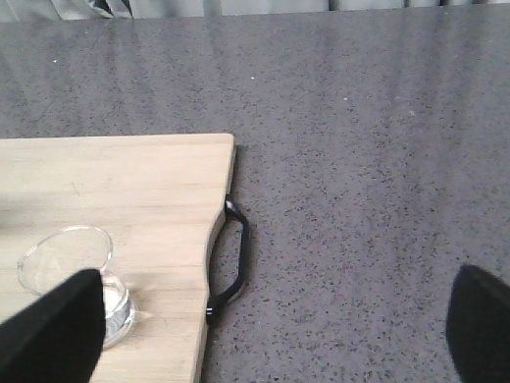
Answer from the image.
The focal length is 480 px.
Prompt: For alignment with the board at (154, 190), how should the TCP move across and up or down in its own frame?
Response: To center the board at (154, 190) on the tool axis, the gripper moves 10cm to the left and 8cm down.

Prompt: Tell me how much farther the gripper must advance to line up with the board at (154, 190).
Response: Approximately 27cm.

